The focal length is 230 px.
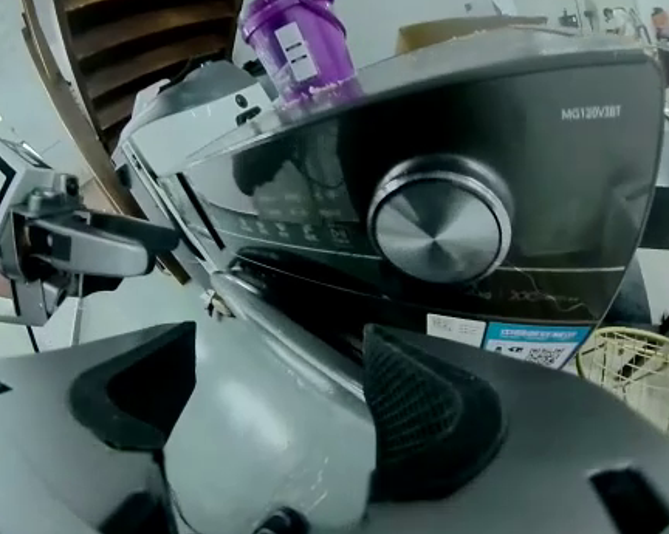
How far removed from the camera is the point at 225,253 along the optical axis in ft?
1.035

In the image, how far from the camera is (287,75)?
27.0cm

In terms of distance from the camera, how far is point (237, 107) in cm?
56.9

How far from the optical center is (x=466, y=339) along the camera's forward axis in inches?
6.28

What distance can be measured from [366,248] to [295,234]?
0.194 feet

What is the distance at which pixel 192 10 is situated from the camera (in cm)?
71.1

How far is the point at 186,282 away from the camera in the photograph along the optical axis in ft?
5.309

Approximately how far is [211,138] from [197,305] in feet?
4.052

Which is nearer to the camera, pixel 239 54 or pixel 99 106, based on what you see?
pixel 99 106

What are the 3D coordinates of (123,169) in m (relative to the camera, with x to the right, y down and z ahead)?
(-0.801, -0.346, 0.609)

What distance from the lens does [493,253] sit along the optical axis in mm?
91

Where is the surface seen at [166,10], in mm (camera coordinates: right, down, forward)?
(-896, -1457, 598)

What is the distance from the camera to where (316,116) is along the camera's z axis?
101 millimetres

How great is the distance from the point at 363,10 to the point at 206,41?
3.773ft

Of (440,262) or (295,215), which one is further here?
(295,215)

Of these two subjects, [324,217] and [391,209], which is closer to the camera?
[391,209]

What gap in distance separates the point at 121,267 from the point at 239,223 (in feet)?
0.392

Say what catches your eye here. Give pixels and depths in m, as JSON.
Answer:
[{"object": "silver dial", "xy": [442, 220], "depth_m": 0.093}]
